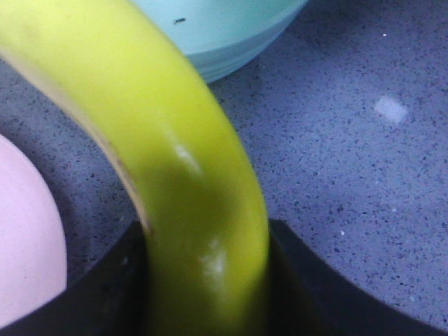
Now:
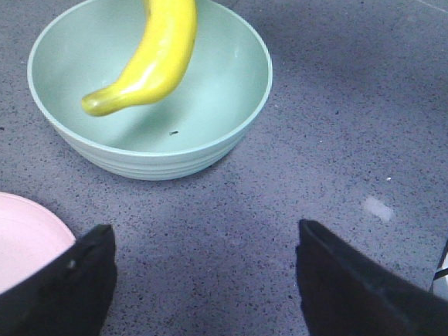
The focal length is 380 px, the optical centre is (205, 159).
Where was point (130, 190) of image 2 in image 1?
hidden
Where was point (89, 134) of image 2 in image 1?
hidden
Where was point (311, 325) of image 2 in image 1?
on the gripper
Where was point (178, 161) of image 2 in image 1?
hidden
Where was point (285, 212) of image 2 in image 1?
[333, 137]
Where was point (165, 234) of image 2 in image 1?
hidden
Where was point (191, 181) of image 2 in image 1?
hidden
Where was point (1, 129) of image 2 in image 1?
out of view
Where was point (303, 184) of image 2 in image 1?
[358, 96]
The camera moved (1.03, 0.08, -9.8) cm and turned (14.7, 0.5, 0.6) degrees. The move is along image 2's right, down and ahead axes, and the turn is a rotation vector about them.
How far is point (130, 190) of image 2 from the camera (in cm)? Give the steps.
Match in image 1: hidden, so can't triangulate
Depth by eye ≈ 34.8 cm
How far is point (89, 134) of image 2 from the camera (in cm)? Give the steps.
Match in image 1: hidden, so can't triangulate
Depth by eye ≈ 34.3 cm
